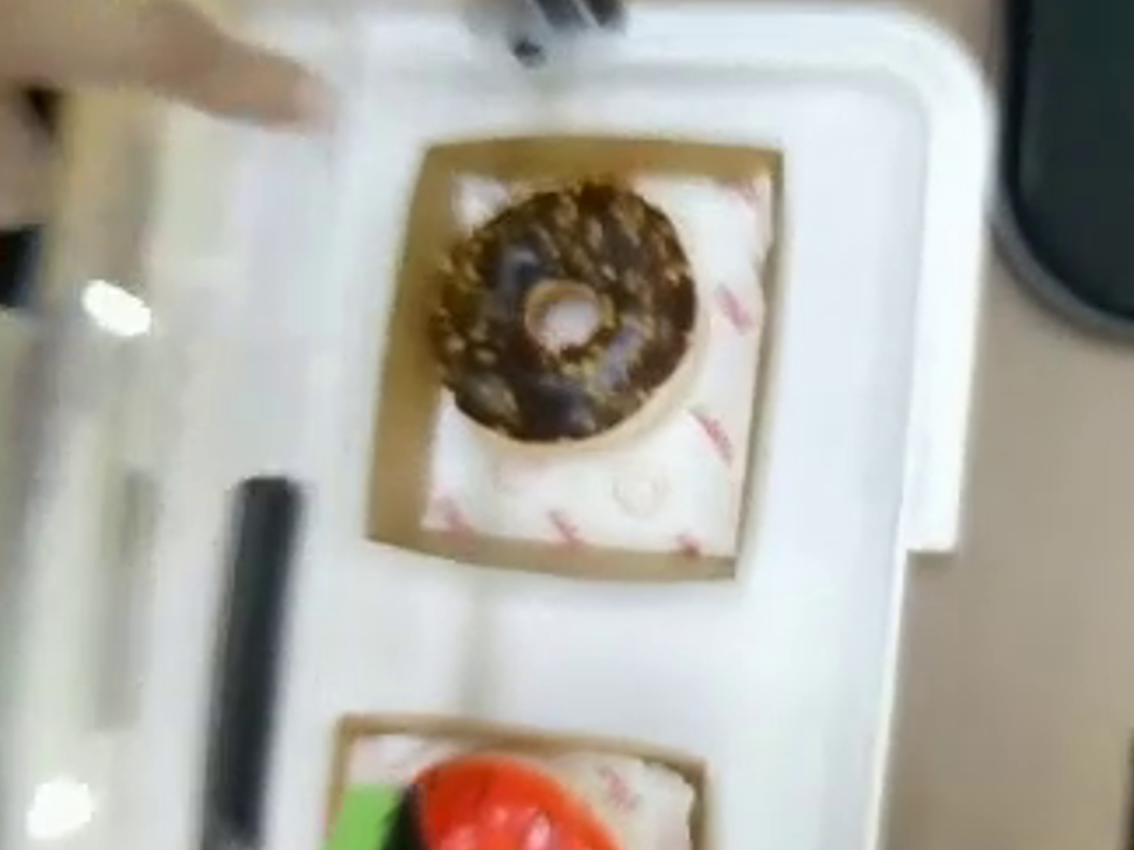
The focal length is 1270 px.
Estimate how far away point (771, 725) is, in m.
0.408
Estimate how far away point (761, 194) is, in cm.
42.1
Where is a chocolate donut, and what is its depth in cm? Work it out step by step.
Location: (575, 243)
Opposite edges: (435, 352), (691, 278)
Apparent span = sqrt((691 - 435)^2 + (352 - 278)^2) = 266 px
Actual span ≈ 8.8 cm
Depth = focal length * actual span / apparent span = 1270 * 8.8 / 266 = 42.0 cm
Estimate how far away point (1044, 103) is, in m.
0.422
